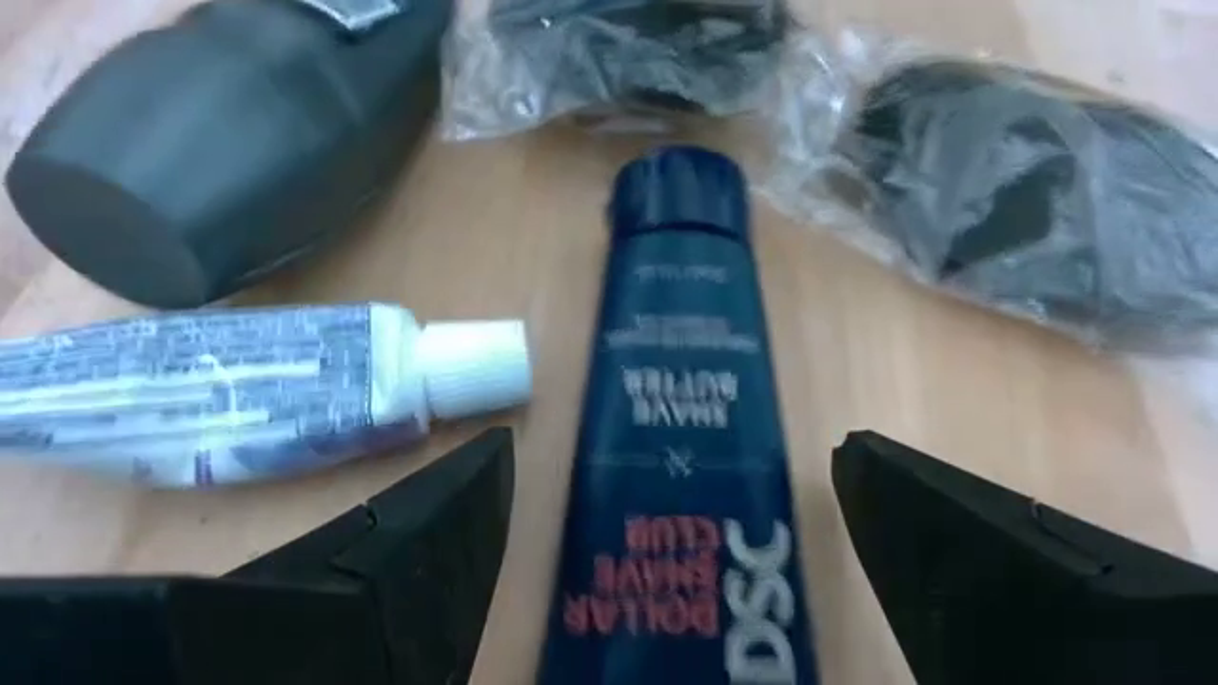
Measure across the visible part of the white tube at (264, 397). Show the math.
Actual size ≈ 2.9 cm
Opposite edges: (260, 309), (268, 479)
Apparent size = √((268 − 260)² + (479 − 309)²) = 170 px
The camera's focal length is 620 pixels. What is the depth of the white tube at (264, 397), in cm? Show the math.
Depth = focal length × actual size ÷ apparent size = 620 × 2.9 ÷ 170 = 10.6 cm
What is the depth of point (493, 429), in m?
0.109
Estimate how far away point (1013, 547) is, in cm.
6.6
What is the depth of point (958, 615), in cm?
7.5
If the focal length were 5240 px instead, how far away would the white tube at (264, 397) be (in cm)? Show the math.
Depth = focal length × actual size ÷ apparent size = 5240 × 2.9 ÷ 170 = 89.4 cm
